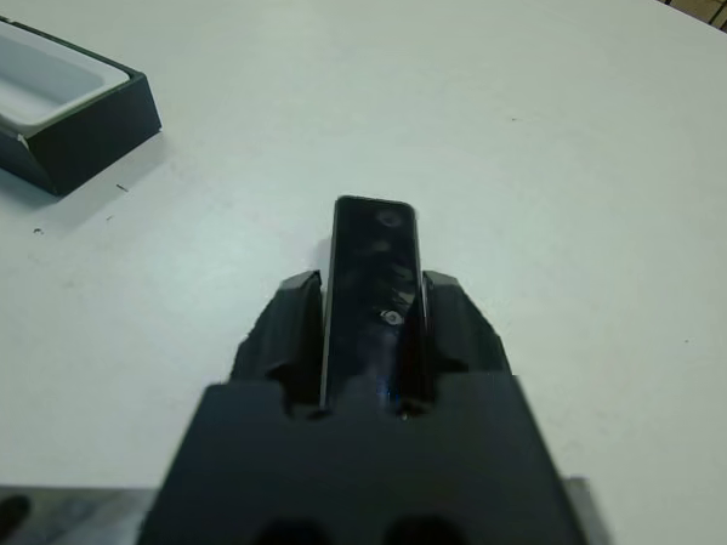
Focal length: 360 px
Give the 3D distance separating the box at (57, 121) and the spot at (157, 448). (in centimetres) Number only.
12.1
Give the 3D distance separating the spot at (647, 467) and the spot at (27, 448). (in centimetres) Number only.
19.5
Give the 3D distance separating the spot at (321, 54) and the spot at (369, 57). (in centimetres) Number only.
3.1
Give the 3D distance separating the spot at (625, 265) and the spot at (30, 135). (in centimetres) Number only.
24.5
Depth reading at the box at (57, 121)? (in centimetres) Number only.
13.4
Find the distance between the spot at (647, 467) and the camera. (in centimetres) Number only.
11.6
Who's farther from the camera here, the spot at (321, 54) or the spot at (27, 448)?
spot at (321, 54)
Report the depth value at the spot at (369, 57). (in centimetres) Number only.
23.8
